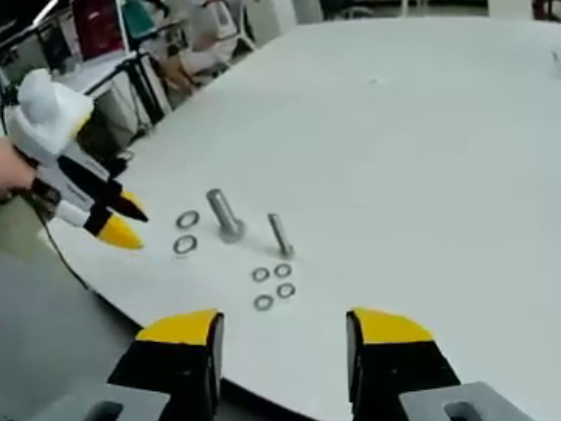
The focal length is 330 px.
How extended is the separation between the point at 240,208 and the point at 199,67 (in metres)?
2.381

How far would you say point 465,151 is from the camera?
39.6 centimetres

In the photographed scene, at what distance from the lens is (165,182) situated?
0.545 metres

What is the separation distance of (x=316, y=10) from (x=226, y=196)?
4.035m

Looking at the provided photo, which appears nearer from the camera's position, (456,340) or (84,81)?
(456,340)

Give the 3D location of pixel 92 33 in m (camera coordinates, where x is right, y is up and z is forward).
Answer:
(-0.553, 0.502, 0.743)

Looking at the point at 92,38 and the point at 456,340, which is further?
the point at 92,38

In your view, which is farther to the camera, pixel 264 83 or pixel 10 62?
pixel 10 62

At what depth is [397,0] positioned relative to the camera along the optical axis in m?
4.212

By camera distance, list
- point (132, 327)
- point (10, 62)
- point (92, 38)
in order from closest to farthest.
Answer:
point (132, 327), point (92, 38), point (10, 62)

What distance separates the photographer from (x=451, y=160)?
1.284 feet

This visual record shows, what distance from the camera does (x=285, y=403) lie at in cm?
23.9

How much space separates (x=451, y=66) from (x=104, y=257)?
2.465ft

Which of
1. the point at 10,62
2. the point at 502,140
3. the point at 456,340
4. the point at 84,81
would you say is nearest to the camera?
the point at 456,340

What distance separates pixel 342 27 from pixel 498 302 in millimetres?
1075

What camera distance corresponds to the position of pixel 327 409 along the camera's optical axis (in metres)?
0.227

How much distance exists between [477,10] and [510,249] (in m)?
4.758

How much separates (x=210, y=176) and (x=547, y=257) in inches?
18.83

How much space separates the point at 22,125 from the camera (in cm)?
22.7

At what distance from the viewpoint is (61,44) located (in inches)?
157.49

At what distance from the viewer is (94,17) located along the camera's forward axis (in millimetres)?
702

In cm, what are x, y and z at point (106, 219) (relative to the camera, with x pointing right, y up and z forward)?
(-17.3, -1.3, 29.7)

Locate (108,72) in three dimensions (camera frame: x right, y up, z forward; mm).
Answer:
(-418, 324, 664)
